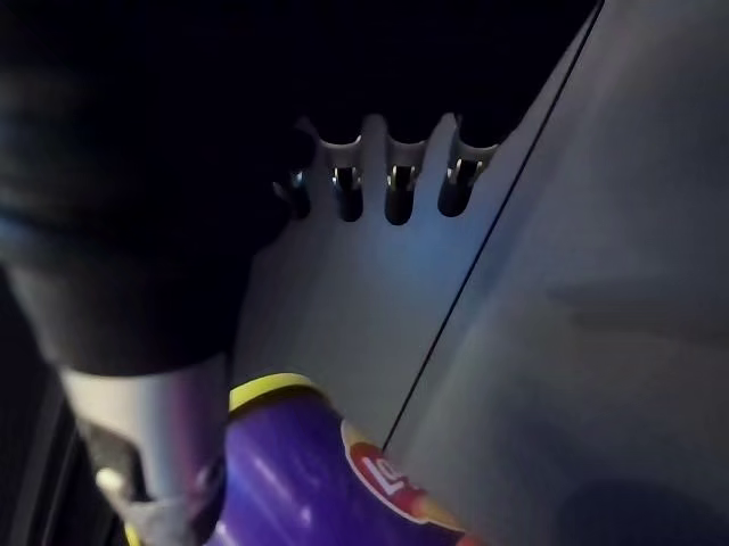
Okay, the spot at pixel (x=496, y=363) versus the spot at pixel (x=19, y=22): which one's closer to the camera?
the spot at pixel (x=19, y=22)
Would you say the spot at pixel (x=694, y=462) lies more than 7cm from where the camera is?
yes
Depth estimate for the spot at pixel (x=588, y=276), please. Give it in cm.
16.9cm
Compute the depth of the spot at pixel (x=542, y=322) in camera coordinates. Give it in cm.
17.8cm
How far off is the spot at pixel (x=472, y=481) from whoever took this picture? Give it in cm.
18.6cm
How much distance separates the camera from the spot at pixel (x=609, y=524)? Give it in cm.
14.8cm
